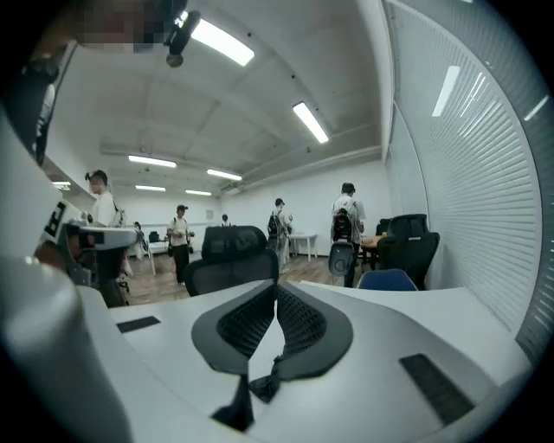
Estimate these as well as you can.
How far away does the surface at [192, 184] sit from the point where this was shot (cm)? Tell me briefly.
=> The depth of the surface at [192, 184] is 527.3cm.
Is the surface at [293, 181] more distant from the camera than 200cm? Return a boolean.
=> True
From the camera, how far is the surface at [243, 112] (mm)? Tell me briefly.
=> The z-distance from the camera to the surface at [243, 112] is 2346mm.
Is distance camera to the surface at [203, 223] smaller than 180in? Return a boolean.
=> False
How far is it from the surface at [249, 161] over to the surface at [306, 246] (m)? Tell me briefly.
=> The Euclidean distance from the surface at [249, 161] to the surface at [306, 246] measures 3.652m.
